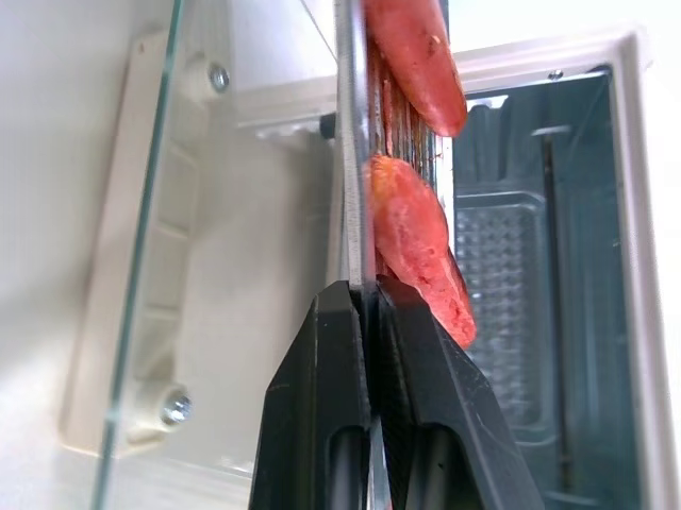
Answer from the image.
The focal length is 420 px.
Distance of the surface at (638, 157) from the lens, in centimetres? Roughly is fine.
I'd say 21 cm.
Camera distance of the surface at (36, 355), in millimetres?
Close to 129 mm.
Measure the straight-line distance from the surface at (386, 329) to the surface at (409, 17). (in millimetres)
Around 88 mm, point to point.
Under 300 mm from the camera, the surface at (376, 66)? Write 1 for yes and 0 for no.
1
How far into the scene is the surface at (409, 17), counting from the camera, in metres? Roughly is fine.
0.11 m or so.
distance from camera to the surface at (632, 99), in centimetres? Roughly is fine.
The camera is 21 cm from the surface at (632, 99).
